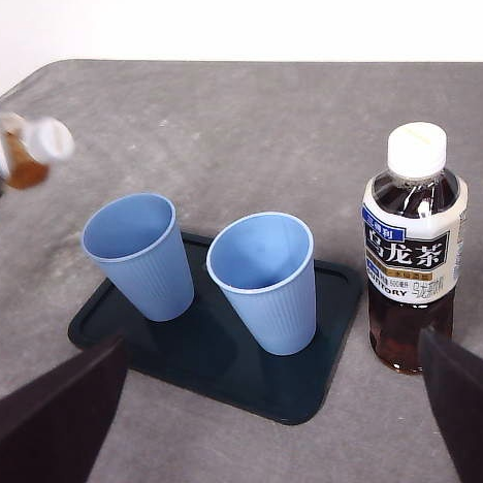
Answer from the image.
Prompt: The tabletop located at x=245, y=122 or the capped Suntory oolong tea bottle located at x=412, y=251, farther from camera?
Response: The more distant is the tabletop.

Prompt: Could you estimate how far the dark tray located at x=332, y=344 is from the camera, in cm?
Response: The depth is 40.1cm.

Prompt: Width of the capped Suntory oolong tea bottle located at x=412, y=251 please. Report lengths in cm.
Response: Something like 5.8cm.

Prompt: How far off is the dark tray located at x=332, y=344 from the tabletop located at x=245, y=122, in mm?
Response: 391mm or so.

